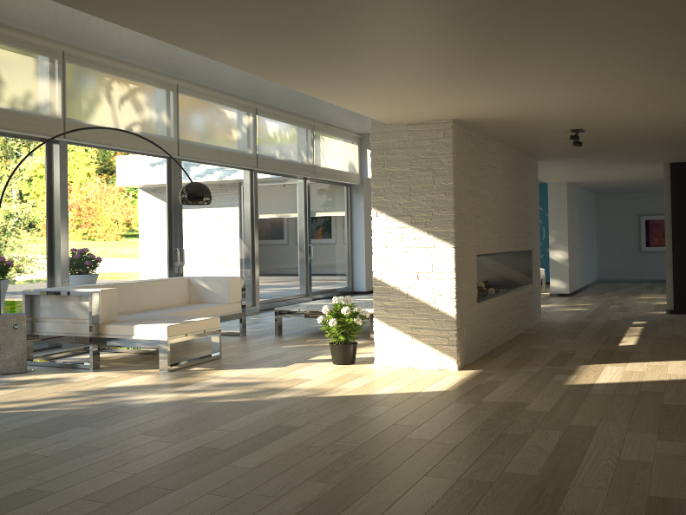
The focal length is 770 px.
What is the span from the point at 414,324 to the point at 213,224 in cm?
478

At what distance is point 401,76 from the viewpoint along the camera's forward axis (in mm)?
4359

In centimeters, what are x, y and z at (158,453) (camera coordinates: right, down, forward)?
(-90, 96, 379)

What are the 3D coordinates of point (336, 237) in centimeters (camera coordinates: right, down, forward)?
(-11, -38, 1418)

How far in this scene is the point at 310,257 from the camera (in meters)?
12.9

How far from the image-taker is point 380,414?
453 centimetres

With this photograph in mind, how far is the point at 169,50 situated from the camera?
8.00 meters

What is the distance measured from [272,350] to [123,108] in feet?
10.8

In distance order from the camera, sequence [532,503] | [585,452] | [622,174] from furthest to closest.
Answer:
[622,174] → [585,452] → [532,503]

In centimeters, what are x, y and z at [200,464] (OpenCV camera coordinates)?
(-66, 95, 359)

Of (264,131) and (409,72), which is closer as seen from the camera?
(409,72)

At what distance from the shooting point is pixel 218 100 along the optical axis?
33.4 feet

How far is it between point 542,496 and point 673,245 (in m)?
7.74

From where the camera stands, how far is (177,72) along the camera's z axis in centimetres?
903

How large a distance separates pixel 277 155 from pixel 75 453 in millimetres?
8223

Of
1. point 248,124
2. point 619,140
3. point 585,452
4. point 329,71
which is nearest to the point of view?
point 585,452

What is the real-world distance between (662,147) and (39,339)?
21.3ft

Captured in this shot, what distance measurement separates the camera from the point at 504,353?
22.4ft

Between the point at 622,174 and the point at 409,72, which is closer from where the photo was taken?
the point at 409,72

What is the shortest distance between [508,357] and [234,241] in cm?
512

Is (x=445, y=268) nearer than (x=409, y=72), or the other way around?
(x=409, y=72)

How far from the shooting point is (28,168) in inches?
293

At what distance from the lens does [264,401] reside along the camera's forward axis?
16.3ft
